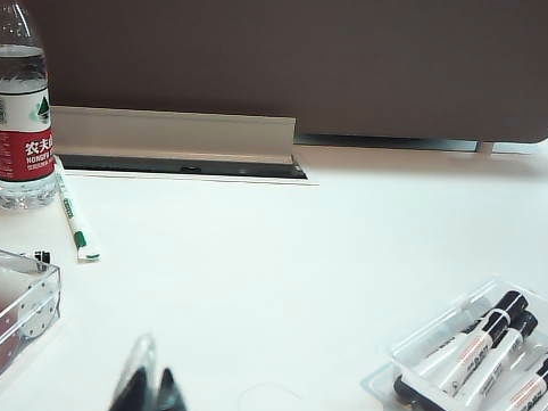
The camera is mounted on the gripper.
In 3D, how far are the fingertips from the green-tipped pen near x=73, y=215? 43.4cm.
